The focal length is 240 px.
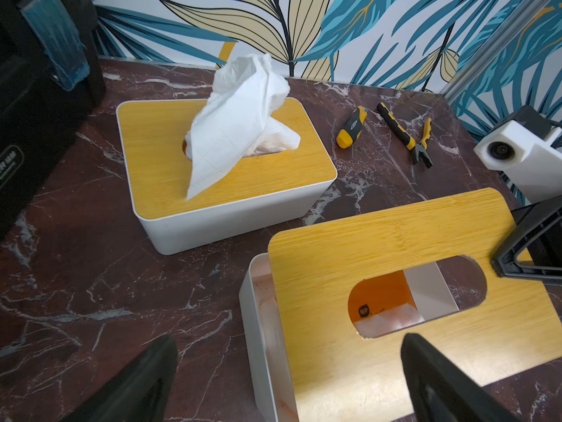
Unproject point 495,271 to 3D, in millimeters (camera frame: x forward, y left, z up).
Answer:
(178, -167, -44)

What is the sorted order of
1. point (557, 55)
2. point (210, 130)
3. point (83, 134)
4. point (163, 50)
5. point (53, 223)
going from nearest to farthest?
point (210, 130), point (53, 223), point (83, 134), point (163, 50), point (557, 55)

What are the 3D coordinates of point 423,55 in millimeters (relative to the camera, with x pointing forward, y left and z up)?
(593, -368, 375)

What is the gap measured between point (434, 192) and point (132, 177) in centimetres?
51.6

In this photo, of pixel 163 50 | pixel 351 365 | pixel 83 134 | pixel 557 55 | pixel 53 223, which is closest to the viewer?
pixel 351 365

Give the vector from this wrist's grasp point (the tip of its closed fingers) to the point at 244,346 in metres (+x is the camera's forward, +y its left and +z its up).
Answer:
(0.163, 0.042, -0.088)

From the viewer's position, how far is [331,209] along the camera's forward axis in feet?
1.236

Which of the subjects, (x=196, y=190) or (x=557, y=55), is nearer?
(x=196, y=190)

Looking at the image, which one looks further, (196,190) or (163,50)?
(163,50)

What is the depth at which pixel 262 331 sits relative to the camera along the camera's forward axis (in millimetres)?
192

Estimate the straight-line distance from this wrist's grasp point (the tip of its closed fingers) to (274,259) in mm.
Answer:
70

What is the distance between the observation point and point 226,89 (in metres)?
0.182

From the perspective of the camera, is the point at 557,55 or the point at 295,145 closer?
the point at 295,145

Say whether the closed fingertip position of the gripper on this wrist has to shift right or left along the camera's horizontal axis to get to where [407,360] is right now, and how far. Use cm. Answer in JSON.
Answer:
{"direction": "right", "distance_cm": 4.6}

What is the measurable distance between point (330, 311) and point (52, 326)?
0.832 ft

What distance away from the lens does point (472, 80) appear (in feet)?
2.202

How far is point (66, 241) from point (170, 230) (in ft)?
0.421

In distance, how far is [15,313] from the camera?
22.0cm

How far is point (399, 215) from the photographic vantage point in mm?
183

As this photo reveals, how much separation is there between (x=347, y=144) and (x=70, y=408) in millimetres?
462

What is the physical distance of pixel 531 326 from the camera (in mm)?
170

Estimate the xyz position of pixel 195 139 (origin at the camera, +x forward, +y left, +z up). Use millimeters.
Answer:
(169, 60, 47)

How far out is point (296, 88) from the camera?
0.492 meters

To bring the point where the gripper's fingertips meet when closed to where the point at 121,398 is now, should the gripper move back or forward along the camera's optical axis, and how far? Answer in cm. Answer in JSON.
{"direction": "back", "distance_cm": 2.9}

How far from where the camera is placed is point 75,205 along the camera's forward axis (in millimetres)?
274

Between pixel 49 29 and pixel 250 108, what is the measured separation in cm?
20.8

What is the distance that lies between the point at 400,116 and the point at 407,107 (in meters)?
0.057
